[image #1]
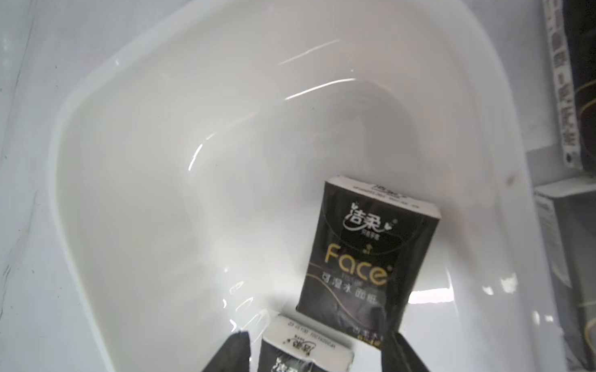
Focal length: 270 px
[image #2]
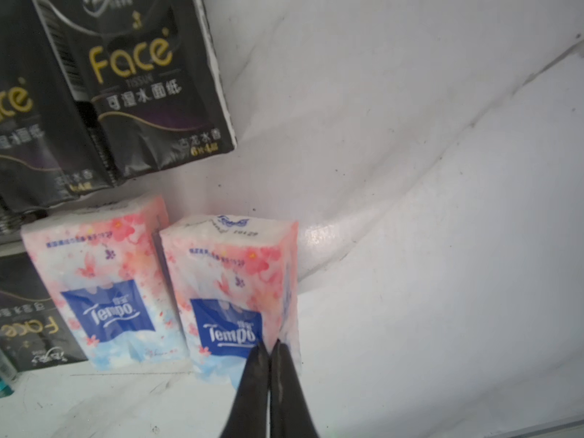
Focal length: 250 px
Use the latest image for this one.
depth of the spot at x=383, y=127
approximately 11.7 cm

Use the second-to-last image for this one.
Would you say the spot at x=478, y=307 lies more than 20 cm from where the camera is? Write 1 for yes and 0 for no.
0

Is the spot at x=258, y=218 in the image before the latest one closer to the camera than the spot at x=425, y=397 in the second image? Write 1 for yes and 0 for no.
1

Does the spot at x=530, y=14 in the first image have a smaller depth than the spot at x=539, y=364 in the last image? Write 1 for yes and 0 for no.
1

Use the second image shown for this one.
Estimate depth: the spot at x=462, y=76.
approximately 11.4 cm

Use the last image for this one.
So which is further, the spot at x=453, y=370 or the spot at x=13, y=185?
the spot at x=453, y=370

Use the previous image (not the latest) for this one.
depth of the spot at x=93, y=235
approximately 12.5 cm

